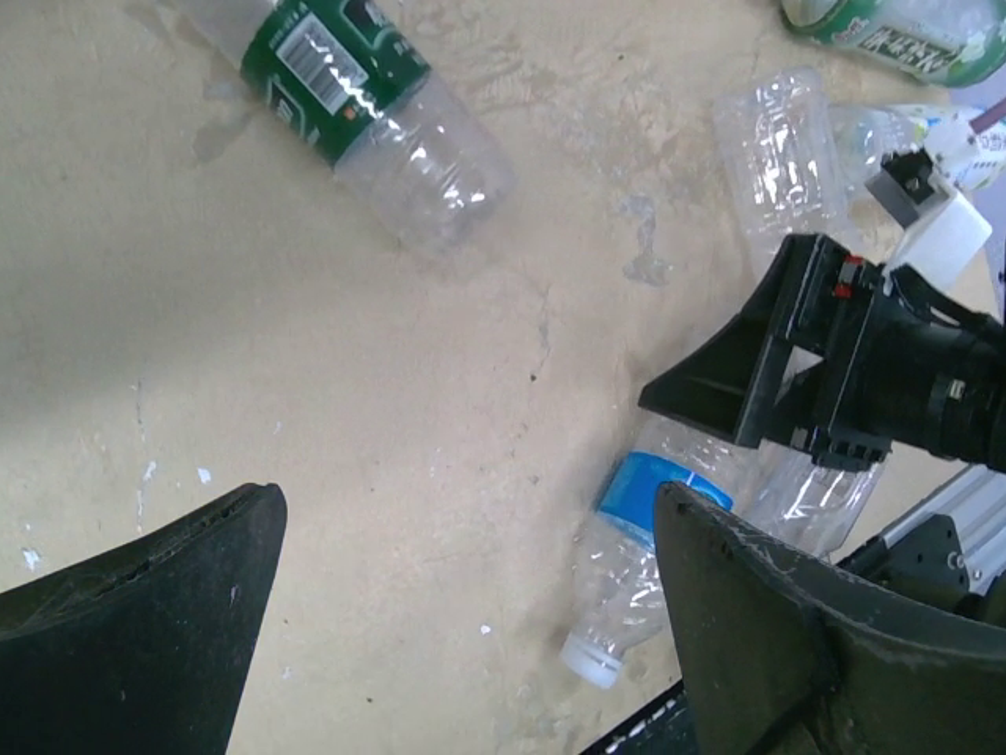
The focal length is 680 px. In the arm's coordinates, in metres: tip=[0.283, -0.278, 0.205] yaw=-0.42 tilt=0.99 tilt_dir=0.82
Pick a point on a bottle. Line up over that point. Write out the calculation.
Bottle: pixel (321, 54)
Where the gripper would land: (300, 457)
Gap right in the picture ≈ -0.009 m, ignoring height (the point only appears right of the landing spot because of the viewpoint)
Gap up in the picture ≈ 0.162 m
Picture right, in the arm's axes = (cos(yaw), sin(yaw)) = (cos(-0.42), sin(-0.42)) = (0.913, -0.408)
Picture up, in the arm's axes = (-sin(yaw), cos(yaw)) = (0.408, 0.913)
Move = gap right * picture right + gap up * picture up = -0.009 * (0.913, -0.408) + 0.162 * (0.408, 0.913) = (0.058, 0.152) m
New position = tip + move = (0.283, -0.278) + (0.058, 0.152) = (0.341, -0.126) m
Distance to move = sqrt(0.058^2 + 0.152^2) = 0.163 m
Lined up before moving (within 0.02 m)? 0.163 >= 0.02, so no
